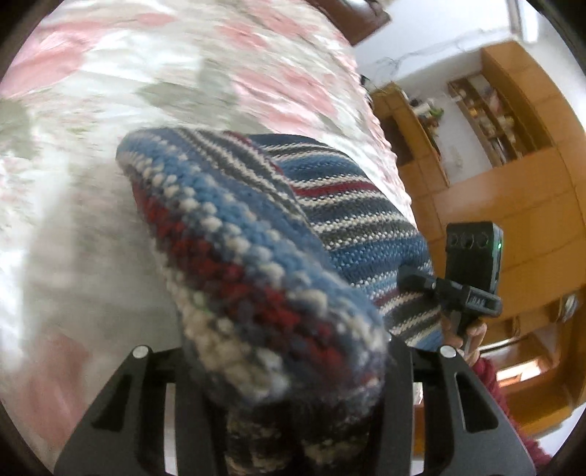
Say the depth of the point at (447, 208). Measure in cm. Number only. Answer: 141.9
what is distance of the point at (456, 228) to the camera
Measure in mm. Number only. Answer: 228
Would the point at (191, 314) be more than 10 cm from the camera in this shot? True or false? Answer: false
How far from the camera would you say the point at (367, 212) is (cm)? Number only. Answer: 14.7
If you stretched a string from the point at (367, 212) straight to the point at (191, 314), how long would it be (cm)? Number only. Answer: 12.4
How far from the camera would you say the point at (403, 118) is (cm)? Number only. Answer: 164.9
